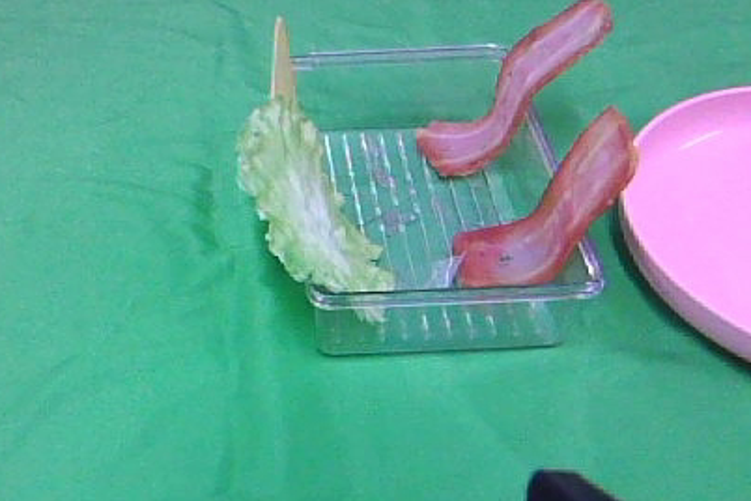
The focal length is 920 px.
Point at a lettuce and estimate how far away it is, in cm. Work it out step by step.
Location: (312, 238)
Edge pixels: (252, 114), (348, 290)
Span in pixels = √((348 − 252)² + (290 − 114)²) = 200 px
Actual span ≈ 9.4 cm
Distance = focal length × actual span / span in pixels = 920 × 9.4 / 200 = 43.2 cm
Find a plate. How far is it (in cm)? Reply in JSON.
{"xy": [733, 199], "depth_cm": 51.0}
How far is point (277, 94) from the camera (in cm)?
44.8
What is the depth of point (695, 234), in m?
0.492
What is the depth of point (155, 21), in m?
0.648
